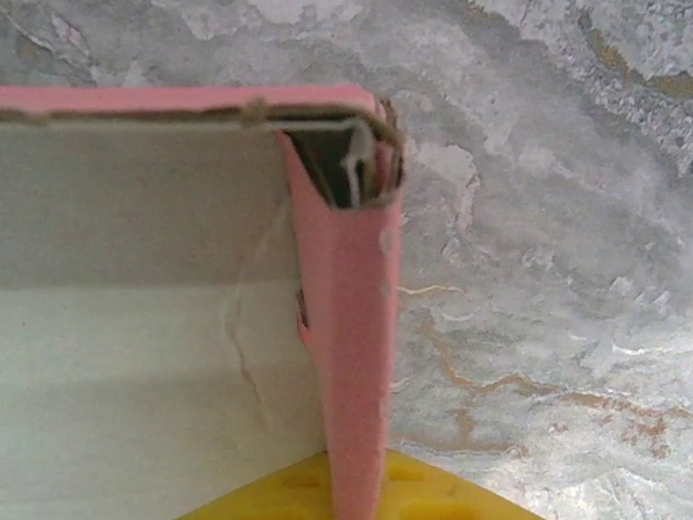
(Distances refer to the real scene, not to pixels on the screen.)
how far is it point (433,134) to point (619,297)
0.058 m

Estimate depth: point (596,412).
0.127 m

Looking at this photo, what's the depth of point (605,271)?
0.120 m

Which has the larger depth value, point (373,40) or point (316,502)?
Point (373,40)

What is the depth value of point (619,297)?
0.122 m

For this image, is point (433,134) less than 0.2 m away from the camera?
Yes

